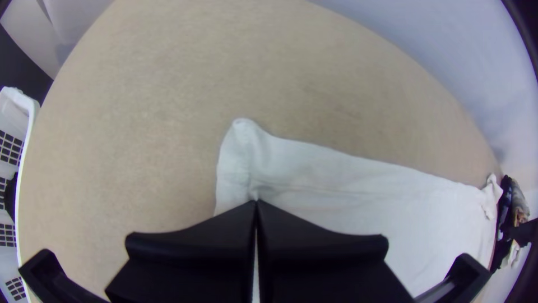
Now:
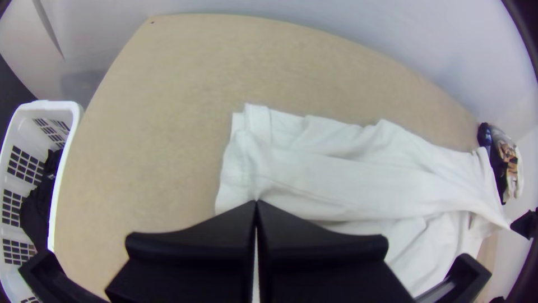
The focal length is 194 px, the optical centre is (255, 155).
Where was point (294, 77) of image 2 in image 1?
[320, 103]
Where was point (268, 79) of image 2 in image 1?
[271, 103]
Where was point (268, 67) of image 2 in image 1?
[277, 76]
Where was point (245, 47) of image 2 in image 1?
[245, 33]
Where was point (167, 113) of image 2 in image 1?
[102, 150]
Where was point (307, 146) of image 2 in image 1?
hidden
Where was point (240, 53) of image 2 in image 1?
[233, 42]
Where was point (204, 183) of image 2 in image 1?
hidden
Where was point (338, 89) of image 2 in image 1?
[384, 134]
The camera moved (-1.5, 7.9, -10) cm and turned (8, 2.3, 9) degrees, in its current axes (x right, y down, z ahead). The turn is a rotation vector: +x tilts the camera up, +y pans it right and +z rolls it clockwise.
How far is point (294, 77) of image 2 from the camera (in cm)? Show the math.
In image 1: (320, 103)
Lens distortion: too large to triangulate
Depth by eye: about 24.3 cm
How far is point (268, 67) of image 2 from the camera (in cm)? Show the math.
In image 1: (277, 76)
Lens distortion: too large to triangulate
Depth by eye: about 24.5 cm
